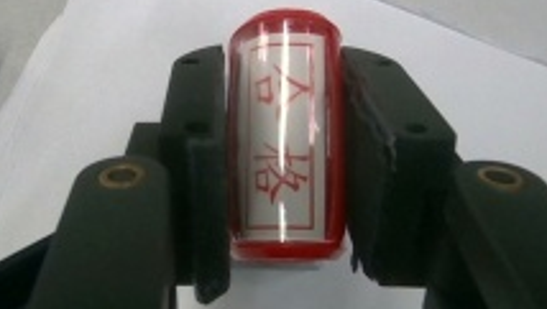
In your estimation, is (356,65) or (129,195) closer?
(129,195)

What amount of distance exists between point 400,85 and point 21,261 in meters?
0.068

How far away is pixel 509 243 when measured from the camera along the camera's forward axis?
69mm

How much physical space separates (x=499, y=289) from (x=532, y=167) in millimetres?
90

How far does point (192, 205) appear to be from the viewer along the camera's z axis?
0.278 ft

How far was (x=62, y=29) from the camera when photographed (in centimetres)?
14.0

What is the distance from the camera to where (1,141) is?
0.436ft

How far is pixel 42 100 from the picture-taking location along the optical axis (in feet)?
0.446

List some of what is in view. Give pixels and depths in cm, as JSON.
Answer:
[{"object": "red stamp", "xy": [282, 141], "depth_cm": 10.2}]

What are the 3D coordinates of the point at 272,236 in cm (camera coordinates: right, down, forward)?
(0.0, 1.5, 10.0)

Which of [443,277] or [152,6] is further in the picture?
[152,6]

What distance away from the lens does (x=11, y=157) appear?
13.2 cm

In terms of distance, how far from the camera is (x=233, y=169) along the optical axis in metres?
0.103

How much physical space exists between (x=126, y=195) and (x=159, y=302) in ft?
0.070

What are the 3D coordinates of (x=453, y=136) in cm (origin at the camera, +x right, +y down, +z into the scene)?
(2.7, -0.3, 8.4)

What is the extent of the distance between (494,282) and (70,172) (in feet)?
0.331

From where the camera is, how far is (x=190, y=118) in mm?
88

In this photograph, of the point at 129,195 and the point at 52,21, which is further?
the point at 52,21
